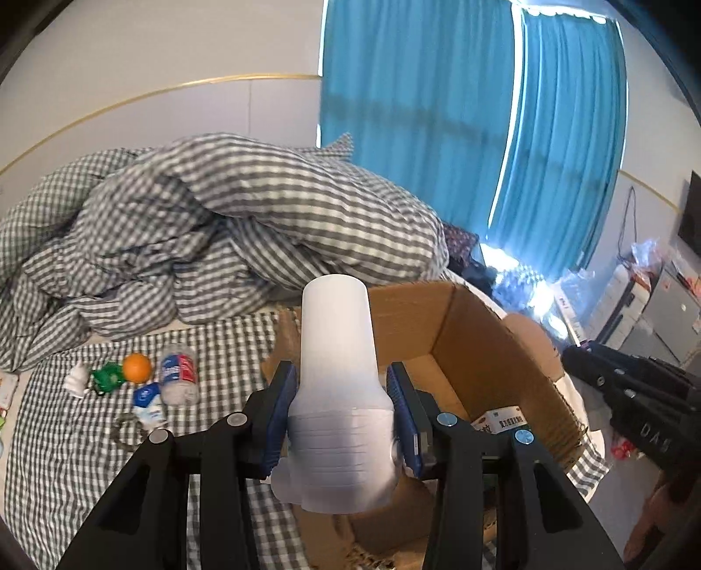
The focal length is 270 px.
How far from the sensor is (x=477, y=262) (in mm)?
1903

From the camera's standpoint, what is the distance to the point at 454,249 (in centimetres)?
184.3

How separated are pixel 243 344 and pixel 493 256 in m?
2.17

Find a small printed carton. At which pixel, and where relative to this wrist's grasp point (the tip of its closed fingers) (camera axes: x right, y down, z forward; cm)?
[499,420], offset (16.8, 9.2, 9.9)

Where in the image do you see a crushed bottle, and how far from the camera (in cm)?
[177, 373], 32.7 cm

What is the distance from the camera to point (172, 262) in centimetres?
41.4

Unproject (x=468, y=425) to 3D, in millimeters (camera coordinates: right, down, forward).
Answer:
(41, 40, 73)

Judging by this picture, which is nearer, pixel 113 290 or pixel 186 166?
pixel 186 166

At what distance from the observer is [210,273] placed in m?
0.46

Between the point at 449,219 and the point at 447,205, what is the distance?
12.6cm

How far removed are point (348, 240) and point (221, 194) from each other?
7.75 inches

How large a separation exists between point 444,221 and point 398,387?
2048 millimetres

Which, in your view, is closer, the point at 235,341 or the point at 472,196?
the point at 235,341

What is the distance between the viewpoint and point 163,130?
0.84m

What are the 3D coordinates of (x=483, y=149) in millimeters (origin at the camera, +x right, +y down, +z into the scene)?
(1064, -1118, 1576)

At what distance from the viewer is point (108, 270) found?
36.6cm

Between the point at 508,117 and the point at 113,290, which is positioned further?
the point at 508,117

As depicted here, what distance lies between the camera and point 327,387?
0.10 m

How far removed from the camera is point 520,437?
0.06 metres
